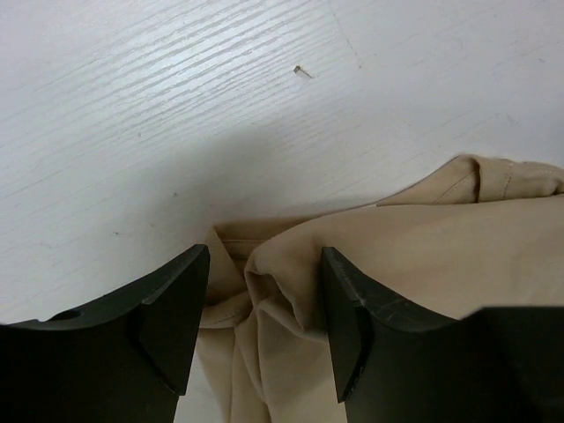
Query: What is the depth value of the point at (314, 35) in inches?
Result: It's roughly 6.5 inches from the lens.
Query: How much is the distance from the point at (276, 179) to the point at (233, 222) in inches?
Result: approx 1.3 inches
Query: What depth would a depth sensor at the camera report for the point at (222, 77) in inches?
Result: I'd say 6.5 inches.
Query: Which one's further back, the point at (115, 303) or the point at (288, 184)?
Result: the point at (288, 184)
